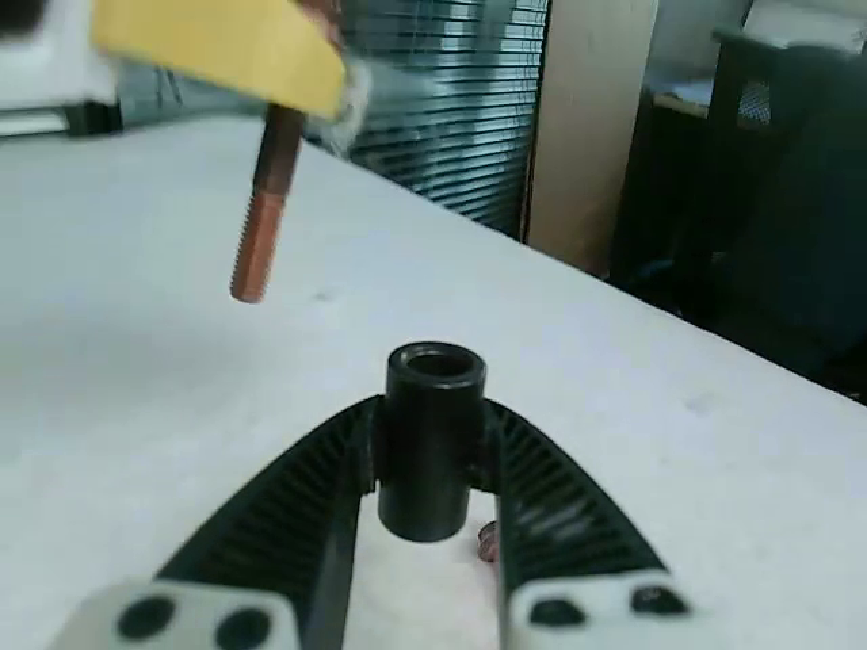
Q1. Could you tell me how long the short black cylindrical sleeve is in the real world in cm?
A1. 4.2 cm.

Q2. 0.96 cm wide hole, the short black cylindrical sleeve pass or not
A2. No.

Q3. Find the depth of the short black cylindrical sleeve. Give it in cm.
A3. 12.3 cm.

